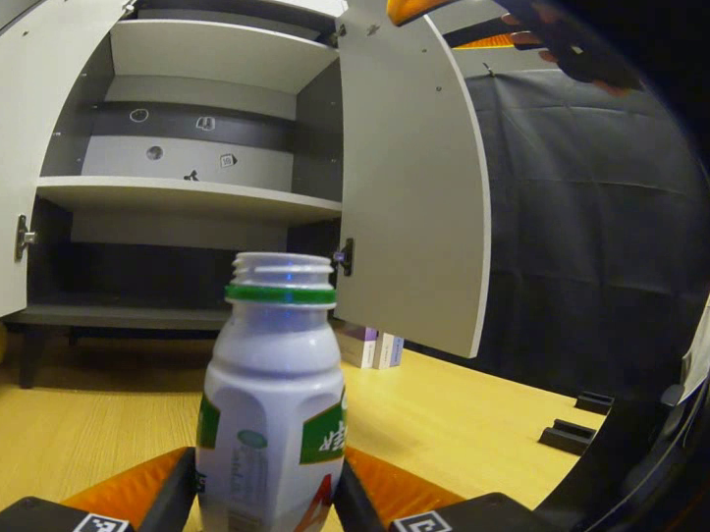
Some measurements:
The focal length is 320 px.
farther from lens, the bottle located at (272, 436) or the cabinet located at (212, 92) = the cabinet
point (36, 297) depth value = 28.5 cm
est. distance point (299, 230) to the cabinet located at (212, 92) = 48.3 cm
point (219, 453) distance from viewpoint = 8.1 cm
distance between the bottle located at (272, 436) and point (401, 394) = 46.2 cm
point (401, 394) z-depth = 49.2 cm
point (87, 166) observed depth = 47.7 cm
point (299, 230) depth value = 65.9 cm
